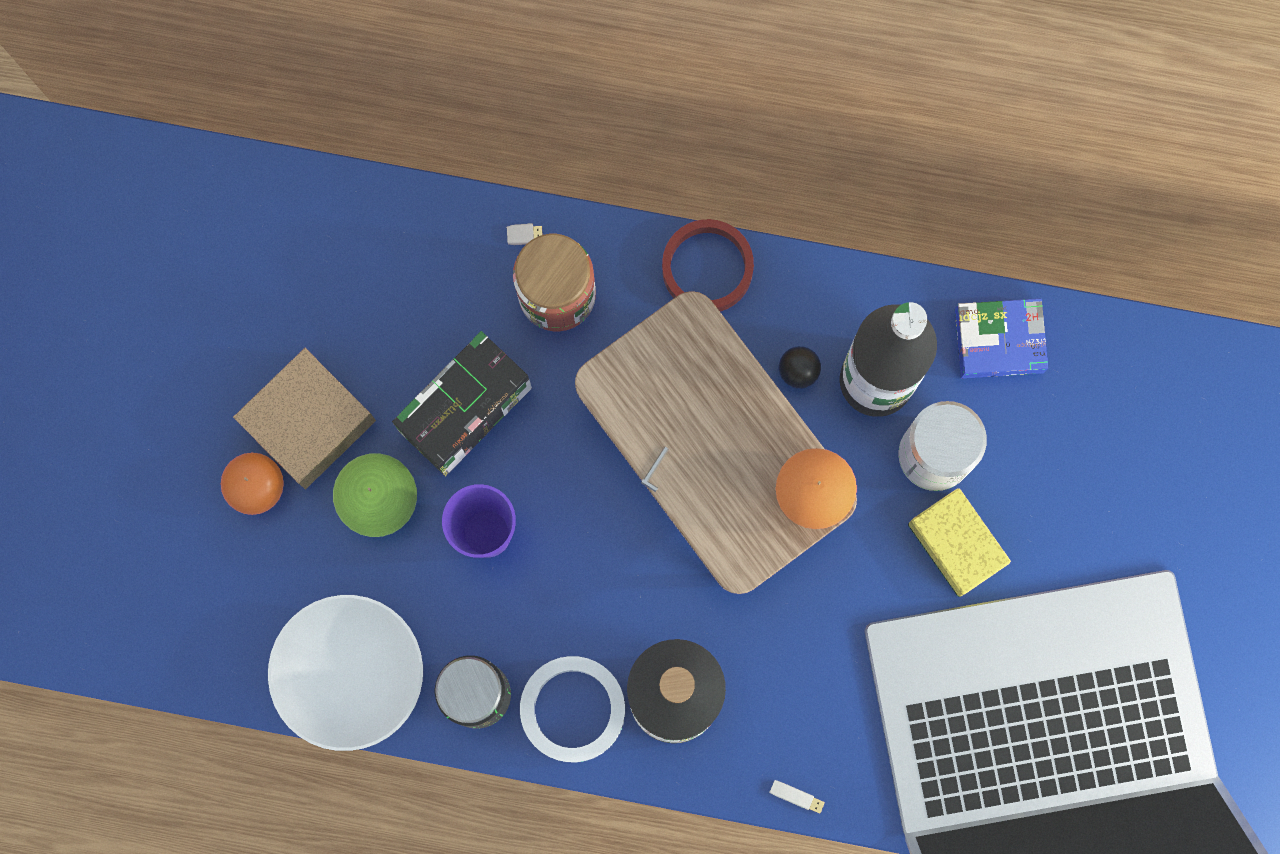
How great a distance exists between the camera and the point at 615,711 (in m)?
2.21

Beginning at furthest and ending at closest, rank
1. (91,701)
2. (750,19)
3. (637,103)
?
(91,701), (637,103), (750,19)

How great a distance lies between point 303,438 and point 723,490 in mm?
421

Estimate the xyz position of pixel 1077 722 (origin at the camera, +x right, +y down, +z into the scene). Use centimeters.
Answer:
(43.0, 29.1, 221.7)

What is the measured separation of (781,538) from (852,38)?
48.5 centimetres

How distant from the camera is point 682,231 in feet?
7.50

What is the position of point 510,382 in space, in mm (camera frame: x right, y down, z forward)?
(-127, -44, 2212)

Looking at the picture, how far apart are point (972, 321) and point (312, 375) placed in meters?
0.66

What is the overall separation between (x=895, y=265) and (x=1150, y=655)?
0.47m

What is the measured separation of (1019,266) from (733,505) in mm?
861

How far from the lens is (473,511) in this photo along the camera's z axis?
2249 mm

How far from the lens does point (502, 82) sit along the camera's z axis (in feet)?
8.28

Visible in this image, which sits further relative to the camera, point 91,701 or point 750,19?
point 91,701

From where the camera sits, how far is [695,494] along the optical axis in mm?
2173

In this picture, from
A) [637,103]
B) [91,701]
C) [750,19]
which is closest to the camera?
[750,19]

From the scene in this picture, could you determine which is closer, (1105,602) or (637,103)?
(1105,602)

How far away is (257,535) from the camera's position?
7.431 feet

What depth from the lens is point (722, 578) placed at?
2.16 m

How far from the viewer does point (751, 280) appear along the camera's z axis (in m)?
2.30

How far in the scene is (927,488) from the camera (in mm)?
2255

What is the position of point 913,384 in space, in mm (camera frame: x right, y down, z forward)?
(258, -40, 2125)

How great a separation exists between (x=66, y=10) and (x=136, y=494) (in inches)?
24.99
